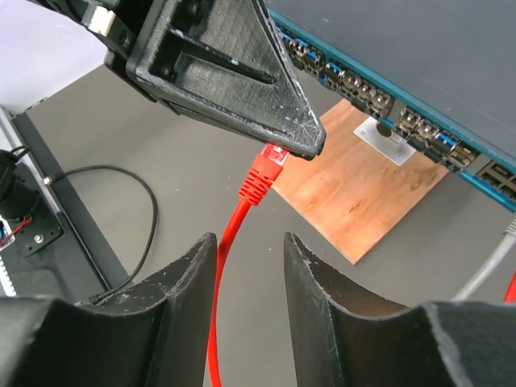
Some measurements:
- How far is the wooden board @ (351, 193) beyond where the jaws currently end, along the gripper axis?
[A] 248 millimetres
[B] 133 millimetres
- [A] 248 millimetres
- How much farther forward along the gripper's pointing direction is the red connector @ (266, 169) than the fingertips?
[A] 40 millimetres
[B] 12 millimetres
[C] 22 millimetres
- [C] 22 millimetres
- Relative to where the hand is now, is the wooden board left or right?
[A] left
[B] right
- [B] right
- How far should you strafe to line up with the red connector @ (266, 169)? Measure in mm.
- right by 8 millimetres
